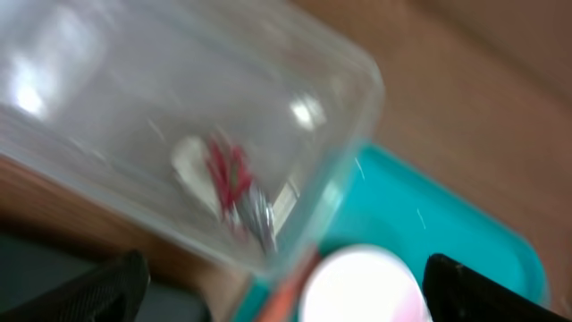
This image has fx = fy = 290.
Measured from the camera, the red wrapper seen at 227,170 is 298 mm away.
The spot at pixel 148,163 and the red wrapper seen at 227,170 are 79 mm apart.
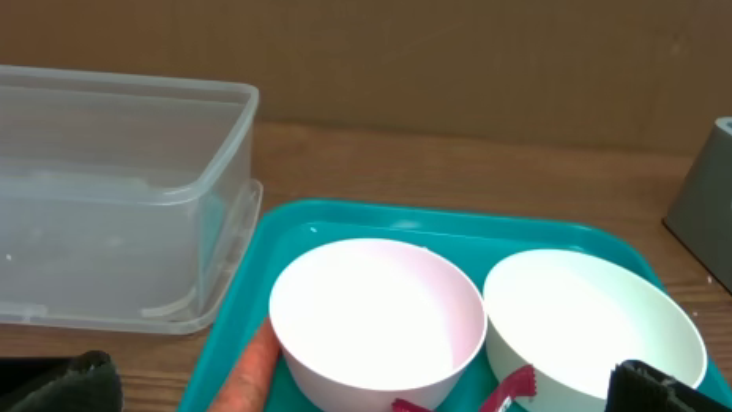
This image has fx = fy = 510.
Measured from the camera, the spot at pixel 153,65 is 582 mm away.
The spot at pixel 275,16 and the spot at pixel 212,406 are 429 mm apart.
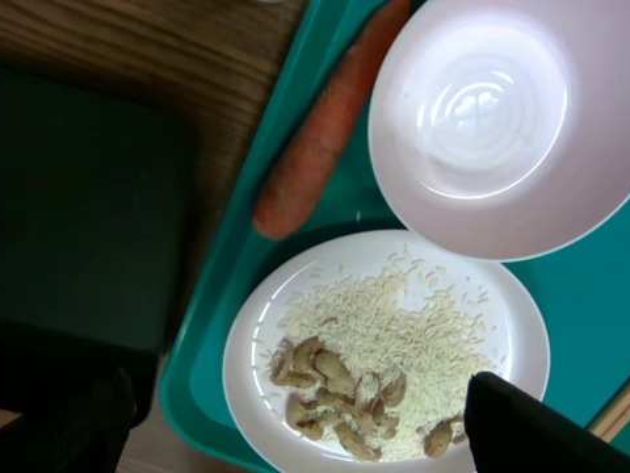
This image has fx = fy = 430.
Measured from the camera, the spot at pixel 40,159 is 222 mm away.
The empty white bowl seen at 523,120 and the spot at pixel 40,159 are 252 mm apart.
